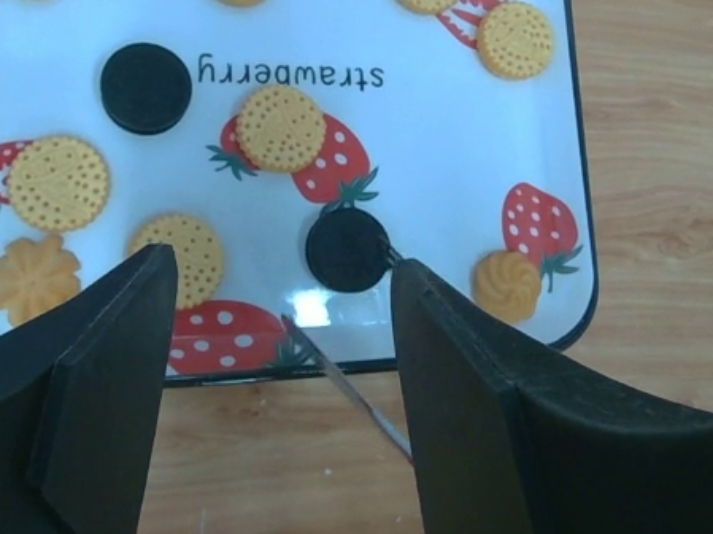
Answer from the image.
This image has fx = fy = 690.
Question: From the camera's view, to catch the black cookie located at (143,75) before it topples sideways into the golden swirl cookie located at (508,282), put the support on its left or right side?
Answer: right

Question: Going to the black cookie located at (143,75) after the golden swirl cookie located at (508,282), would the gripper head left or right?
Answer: left

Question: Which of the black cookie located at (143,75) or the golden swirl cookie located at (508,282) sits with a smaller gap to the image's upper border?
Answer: the black cookie

